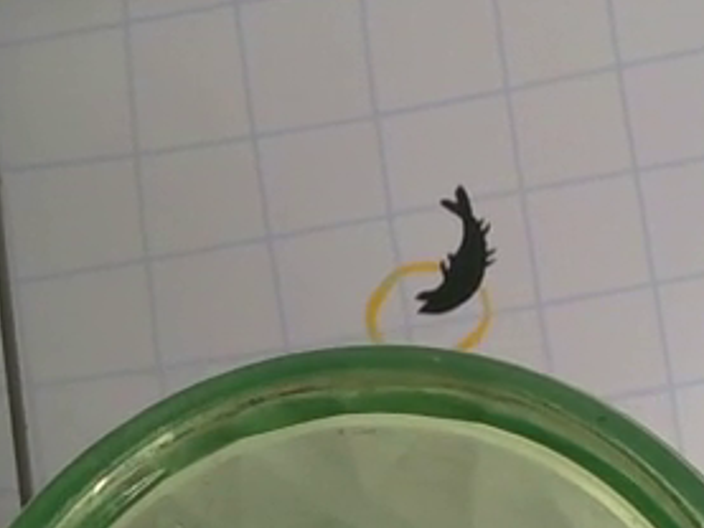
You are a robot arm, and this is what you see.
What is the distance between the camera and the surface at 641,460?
Roughly 8.6 centimetres.
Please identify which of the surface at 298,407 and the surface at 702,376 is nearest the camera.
I'd say the surface at 298,407.
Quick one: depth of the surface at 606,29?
I'd estimate 65.0 centimetres.
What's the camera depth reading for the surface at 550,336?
Roughly 63.9 centimetres from the viewpoint.
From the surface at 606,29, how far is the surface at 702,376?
Just about 23.4 centimetres.
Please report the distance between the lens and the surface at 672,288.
63.5 centimetres, roughly.
